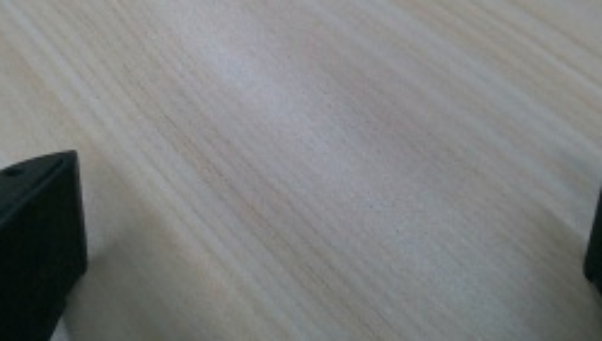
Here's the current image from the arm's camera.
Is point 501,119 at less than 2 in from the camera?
no
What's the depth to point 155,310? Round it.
4 in
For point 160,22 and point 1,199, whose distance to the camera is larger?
point 160,22
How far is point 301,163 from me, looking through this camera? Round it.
4 in
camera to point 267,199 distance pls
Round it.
4 in
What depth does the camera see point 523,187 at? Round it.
4 in
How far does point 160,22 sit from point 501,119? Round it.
3 in
